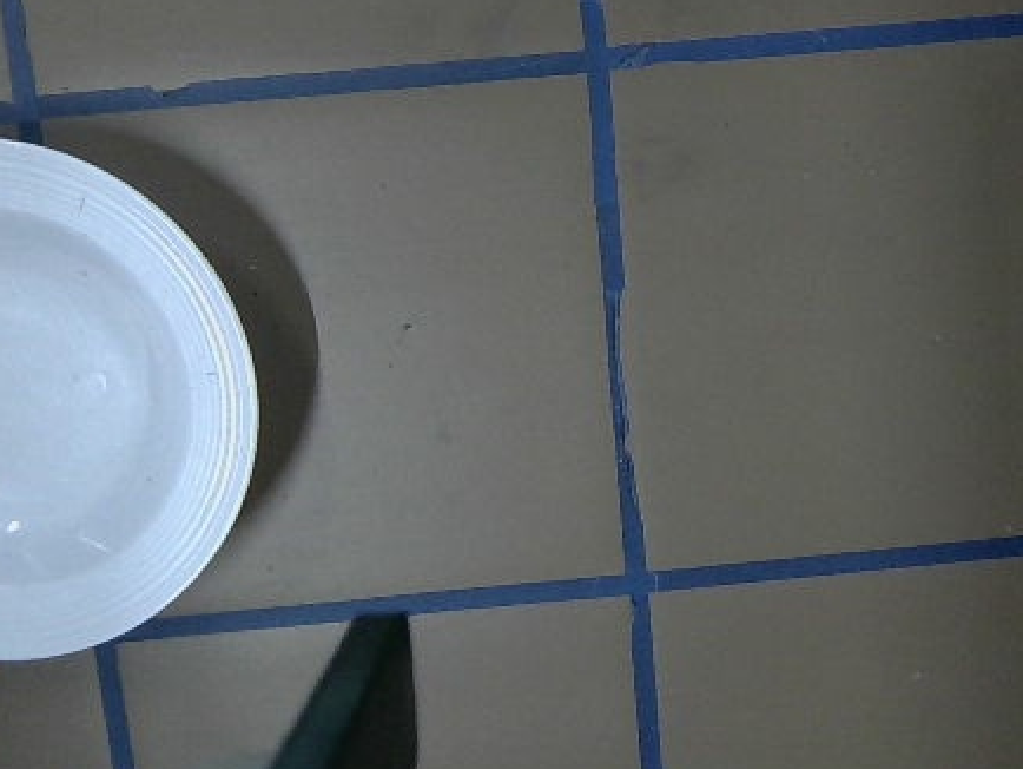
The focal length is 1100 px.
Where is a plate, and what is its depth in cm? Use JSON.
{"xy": [78, 411], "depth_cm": 48.0}
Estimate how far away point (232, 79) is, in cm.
47.2
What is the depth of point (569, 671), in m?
0.510
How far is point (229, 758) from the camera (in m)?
0.508
